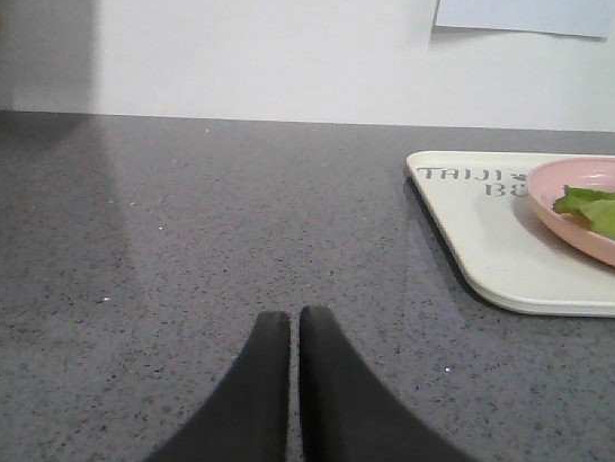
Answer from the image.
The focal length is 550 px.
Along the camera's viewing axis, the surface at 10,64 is 67.1 centimetres out.
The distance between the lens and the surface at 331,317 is 11.0 centimetres.
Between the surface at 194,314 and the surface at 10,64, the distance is 52.8 centimetres.
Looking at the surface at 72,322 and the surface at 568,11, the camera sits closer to the surface at 72,322.
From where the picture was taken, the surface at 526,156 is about 57.0 centimetres away.
